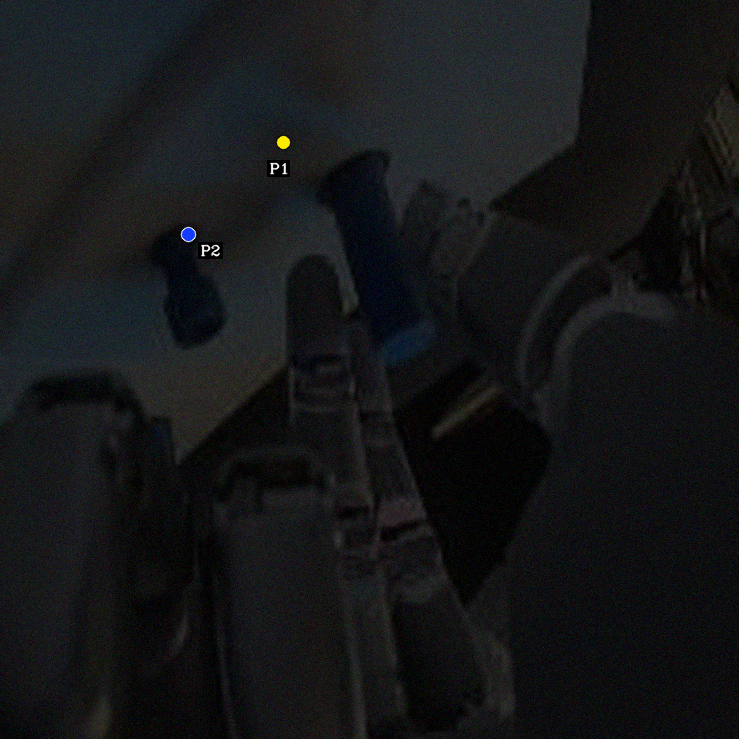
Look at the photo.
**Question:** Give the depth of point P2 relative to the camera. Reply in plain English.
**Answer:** I'd say 121 millimetres.

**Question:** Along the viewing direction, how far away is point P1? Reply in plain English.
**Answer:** Approximately 118 millimetres.

